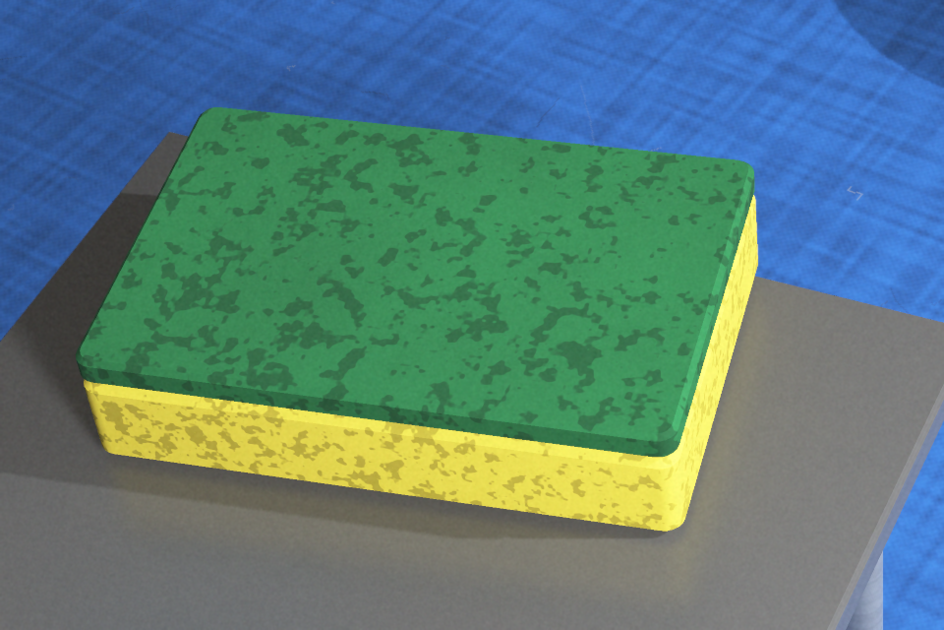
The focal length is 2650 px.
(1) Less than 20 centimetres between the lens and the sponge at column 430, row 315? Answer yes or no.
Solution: no
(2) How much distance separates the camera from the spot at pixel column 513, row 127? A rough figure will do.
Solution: 68 centimetres
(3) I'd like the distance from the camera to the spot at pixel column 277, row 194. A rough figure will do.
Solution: 50 centimetres
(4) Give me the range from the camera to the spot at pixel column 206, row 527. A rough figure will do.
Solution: 48 centimetres
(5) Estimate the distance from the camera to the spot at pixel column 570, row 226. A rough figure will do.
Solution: 49 centimetres
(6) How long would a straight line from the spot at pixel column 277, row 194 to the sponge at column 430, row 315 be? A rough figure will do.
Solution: 5 centimetres
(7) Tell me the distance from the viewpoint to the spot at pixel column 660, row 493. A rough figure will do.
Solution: 46 centimetres
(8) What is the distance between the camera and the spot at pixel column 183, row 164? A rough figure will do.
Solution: 51 centimetres
